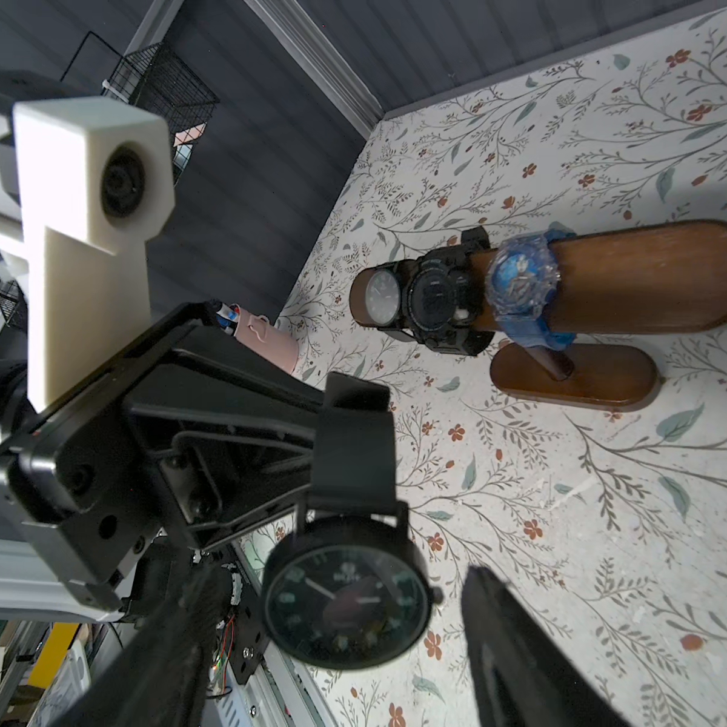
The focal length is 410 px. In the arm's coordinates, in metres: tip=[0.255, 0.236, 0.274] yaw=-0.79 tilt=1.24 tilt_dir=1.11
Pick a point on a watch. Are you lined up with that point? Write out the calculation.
Watch: pixel (348, 604)
Going straight down, the gripper lands at: (346, 589)
Error right in the picture ≈ 0.004 m
Error up in the picture ≈ -0.004 m
Picture right, in the arm's axes = (cos(yaw), sin(yaw)) = (cos(-0.79), sin(-0.79)) = (0.704, -0.710)
Picture up, in the arm's axes = (-sin(yaw), cos(yaw)) = (0.710, 0.704)
Move = error right × picture right + error up × picture up = 0.004 × (0.704, -0.710) + (-0.004) × (0.710, 0.704) = (0.000, -0.006) m
Target = tip + move = (0.255, 0.236) + (0.000, -0.006) = (0.255, 0.230) m
Length of the move = √(0.000² + (-0.006)²) = 0.006 m
Lined up (within 0.02 m)? 0.006 < 0.02, so yes
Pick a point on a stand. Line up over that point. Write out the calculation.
Stand: pixel (663, 277)
Going straight down, the gripper lands at: (346, 589)
Error right in the picture ≈ 0.089 m
Error up in the picture ≈ 0.121 m
Picture right, in the arm's axes = (cos(yaw), sin(yaw)) = (cos(-0.79), sin(-0.79)) = (0.704, -0.710)
Picture up, in the arm's axes = (-sin(yaw), cos(yaw)) = (0.710, 0.704)
Move = error right × picture right + error up × picture up = 0.089 × (0.704, -0.710) + 0.121 × (0.710, 0.704) = (0.149, 0.022) m
Target = tip + move = (0.255, 0.236) + (0.149, 0.022) = (0.404, 0.258) m
Length of the move = √(0.149² + 0.022²) = 0.151 m
Lined up already (within 0.02 m)? 0.151 ≥ 0.02, so no
